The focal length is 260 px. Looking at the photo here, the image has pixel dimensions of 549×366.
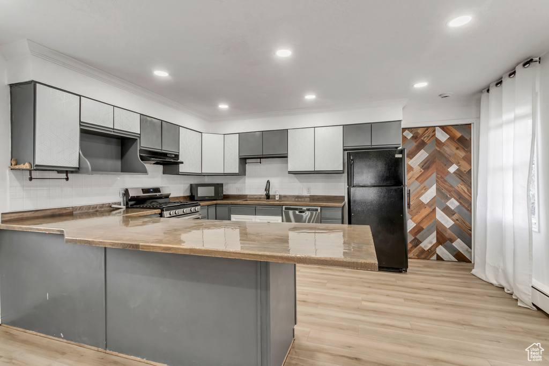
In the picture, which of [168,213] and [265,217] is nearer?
[168,213]

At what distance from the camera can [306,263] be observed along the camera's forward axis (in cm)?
114

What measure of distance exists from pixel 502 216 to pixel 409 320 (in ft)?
6.02

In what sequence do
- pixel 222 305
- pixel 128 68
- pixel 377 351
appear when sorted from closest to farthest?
1. pixel 222 305
2. pixel 377 351
3. pixel 128 68

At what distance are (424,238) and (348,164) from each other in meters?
1.85

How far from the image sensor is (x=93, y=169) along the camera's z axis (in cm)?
308

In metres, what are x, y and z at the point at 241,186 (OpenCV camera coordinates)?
(-0.66, 0.06, 5.26)

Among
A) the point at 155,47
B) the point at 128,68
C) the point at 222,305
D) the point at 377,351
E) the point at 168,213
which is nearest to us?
the point at 222,305

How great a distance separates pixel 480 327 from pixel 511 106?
94.5 inches

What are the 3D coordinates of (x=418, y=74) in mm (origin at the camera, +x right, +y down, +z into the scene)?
(1649, -1242, 3010)

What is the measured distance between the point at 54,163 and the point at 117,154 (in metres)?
0.99

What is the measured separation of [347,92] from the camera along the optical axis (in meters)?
3.62

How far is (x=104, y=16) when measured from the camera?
1.94 metres

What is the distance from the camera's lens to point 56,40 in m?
2.27

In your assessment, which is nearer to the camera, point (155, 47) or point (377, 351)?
point (377, 351)

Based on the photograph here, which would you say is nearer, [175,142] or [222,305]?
[222,305]

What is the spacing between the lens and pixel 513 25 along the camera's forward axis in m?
2.08

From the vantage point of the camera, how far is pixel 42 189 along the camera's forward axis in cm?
263

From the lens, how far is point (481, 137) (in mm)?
3594

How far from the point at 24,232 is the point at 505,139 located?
4879 mm

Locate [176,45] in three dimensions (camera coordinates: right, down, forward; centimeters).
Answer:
(-87, -123, 236)

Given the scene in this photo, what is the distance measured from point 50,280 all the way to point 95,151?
5.23 feet

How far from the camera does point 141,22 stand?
79.2 inches
